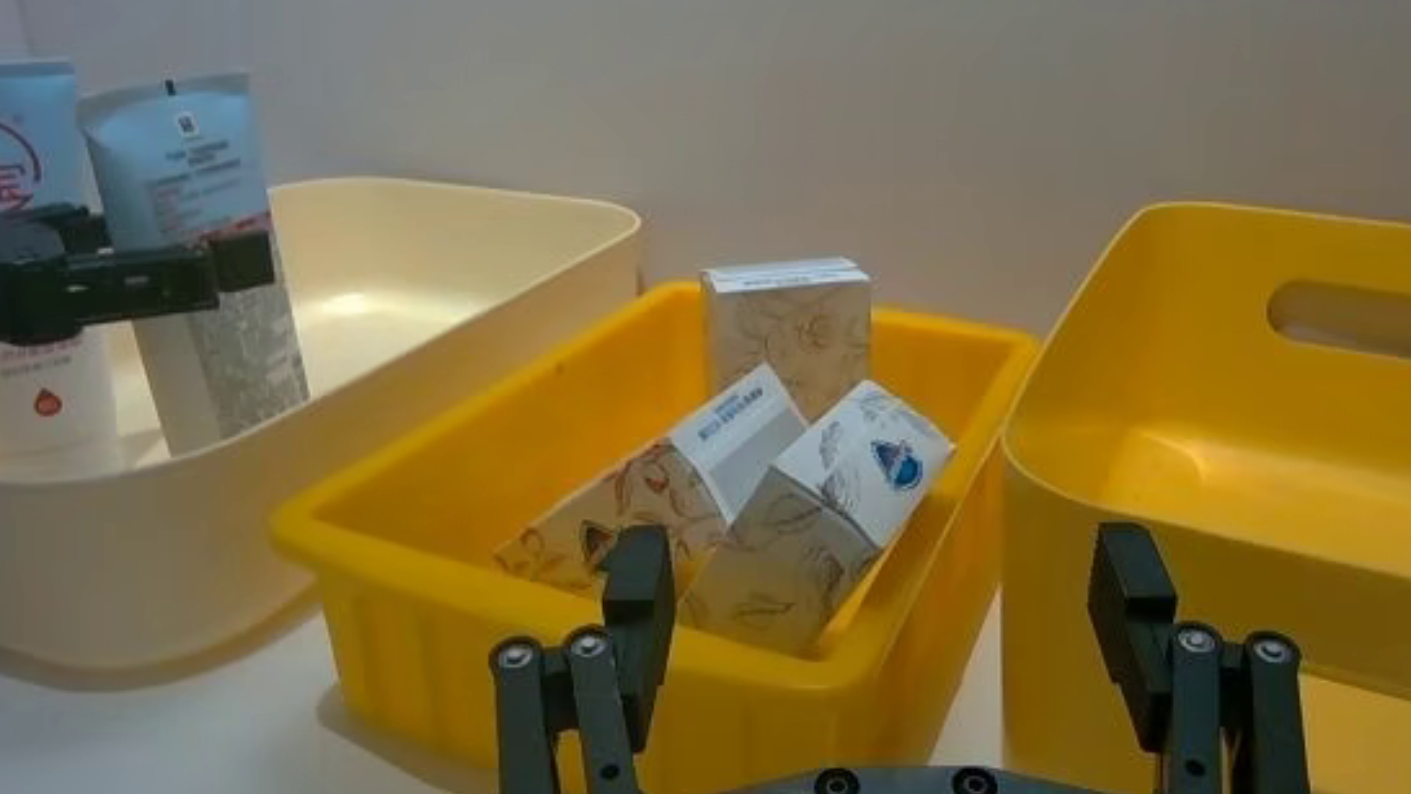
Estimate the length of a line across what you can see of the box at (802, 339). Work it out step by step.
True span ≈ 6.3 cm
Edges: (706, 345), (868, 335)
Span in the image = √((868 − 706)² + (345 − 335)²) = 162 px
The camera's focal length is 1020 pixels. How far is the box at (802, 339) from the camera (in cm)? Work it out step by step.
Distance = focal length × true span / span in the image = 1020 × 6.3 / 162 = 39.7 cm
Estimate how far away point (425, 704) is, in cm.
28.8
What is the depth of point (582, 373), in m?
0.412
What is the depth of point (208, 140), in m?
0.361
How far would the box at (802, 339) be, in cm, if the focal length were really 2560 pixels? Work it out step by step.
Distance = focal length × true span / span in the image = 2560 × 6.3 / 162 = 99.6 cm
